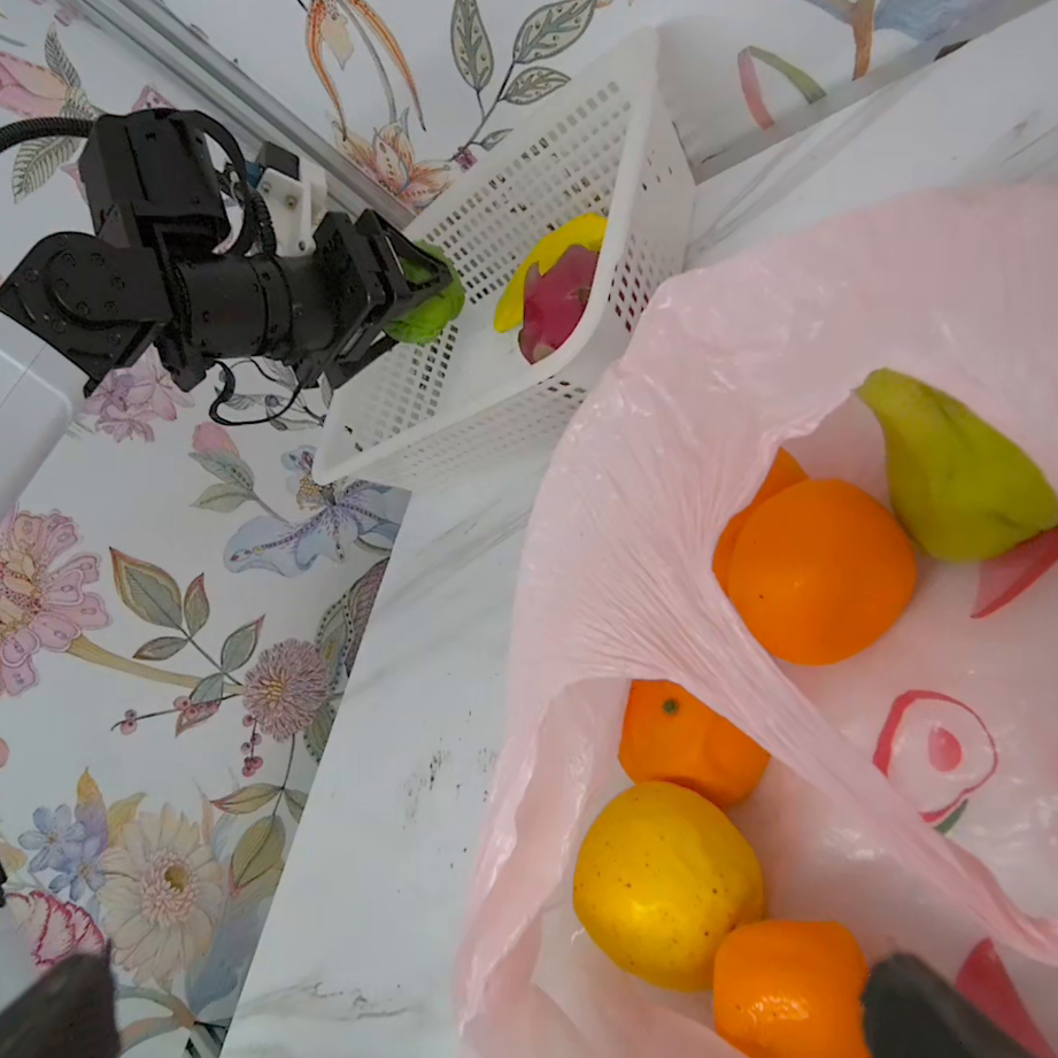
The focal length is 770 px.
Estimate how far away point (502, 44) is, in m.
0.594
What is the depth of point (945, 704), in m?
0.310
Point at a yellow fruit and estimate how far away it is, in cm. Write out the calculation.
Position in the image: (666, 883)
Endpoints: (610, 958), (723, 811)
Size in the image = √((723 - 610)² + (958 - 811)²) = 185 px
Actual size ≈ 7.4 cm
Distance = focal length · actual size / size in the image = 770 · 7.4 / 185 = 30.8 cm
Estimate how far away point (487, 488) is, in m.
0.650
